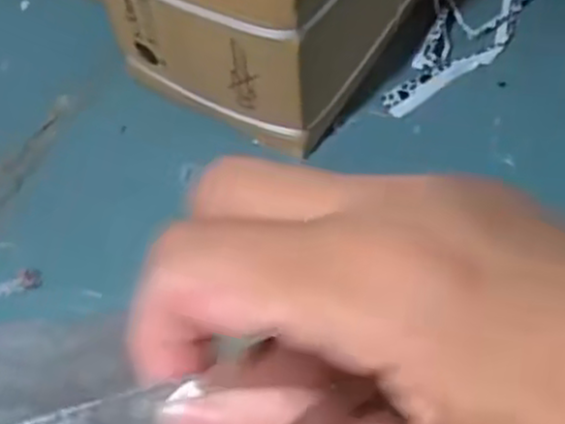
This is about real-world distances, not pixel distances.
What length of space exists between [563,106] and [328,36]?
1.147ft

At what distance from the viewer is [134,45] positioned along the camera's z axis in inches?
34.52

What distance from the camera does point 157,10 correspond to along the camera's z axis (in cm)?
78.1

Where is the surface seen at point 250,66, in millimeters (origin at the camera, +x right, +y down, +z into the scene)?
(-35, -158, 777)

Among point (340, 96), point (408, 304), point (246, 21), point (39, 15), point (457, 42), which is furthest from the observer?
point (39, 15)

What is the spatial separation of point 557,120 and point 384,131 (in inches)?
8.76

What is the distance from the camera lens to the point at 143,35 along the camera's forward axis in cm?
84.4

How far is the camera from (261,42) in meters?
0.746

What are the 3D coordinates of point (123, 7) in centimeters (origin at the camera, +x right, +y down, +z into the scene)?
(-18.6, -24.0, 83.1)

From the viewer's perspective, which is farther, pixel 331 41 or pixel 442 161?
pixel 442 161

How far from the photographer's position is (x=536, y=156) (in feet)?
2.986

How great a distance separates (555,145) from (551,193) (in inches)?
2.44

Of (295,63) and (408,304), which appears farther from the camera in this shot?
(295,63)

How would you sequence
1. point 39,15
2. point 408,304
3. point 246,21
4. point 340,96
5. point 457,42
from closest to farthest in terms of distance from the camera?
point 408,304
point 246,21
point 340,96
point 457,42
point 39,15

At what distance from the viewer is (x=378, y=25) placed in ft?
2.914

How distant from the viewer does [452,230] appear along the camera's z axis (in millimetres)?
118

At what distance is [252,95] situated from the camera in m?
0.817

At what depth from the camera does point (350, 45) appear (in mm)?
837

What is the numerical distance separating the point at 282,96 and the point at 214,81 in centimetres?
9.1

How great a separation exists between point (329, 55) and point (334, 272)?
0.704 meters

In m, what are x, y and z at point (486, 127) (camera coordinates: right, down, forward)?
(0.260, -0.109, 0.927)

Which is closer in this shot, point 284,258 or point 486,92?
point 284,258

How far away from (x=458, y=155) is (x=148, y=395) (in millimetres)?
805
